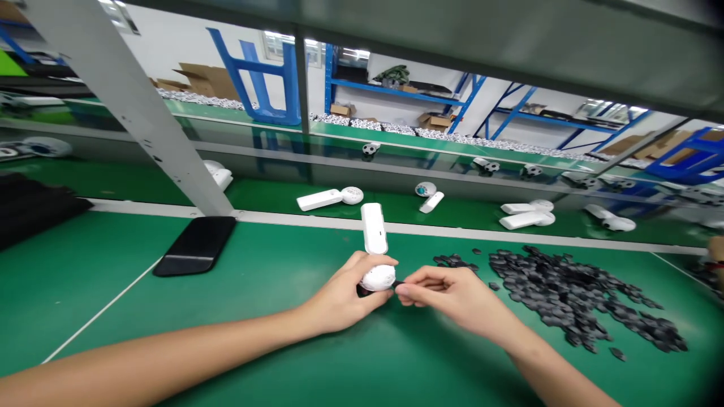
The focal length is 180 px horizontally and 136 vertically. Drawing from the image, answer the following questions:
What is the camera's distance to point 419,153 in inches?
106.81

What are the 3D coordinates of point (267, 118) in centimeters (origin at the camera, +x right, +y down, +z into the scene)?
(-55.9, -64.5, 99.1)

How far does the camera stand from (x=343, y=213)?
502 millimetres

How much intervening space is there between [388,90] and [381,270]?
279.1cm

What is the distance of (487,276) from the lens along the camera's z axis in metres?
0.37

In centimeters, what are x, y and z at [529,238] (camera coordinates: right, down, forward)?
(46.0, 12.5, 49.5)

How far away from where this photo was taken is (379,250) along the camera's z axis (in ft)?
0.89

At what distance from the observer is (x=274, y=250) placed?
32.8 cm

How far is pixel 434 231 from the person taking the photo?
478mm

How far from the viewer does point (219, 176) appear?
44.7 cm

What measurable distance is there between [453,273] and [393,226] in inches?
10.84

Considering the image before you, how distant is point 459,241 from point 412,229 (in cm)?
12.2

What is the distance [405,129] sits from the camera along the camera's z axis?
7.153 feet

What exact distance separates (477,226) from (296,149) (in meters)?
1.06

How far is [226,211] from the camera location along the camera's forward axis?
1.266 ft

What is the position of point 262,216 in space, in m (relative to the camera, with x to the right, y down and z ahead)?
(-0.231, 0.034, 0.391)

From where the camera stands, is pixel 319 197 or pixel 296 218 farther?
pixel 319 197

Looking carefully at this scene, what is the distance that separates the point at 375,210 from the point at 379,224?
30 millimetres

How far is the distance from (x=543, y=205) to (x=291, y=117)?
4.100ft
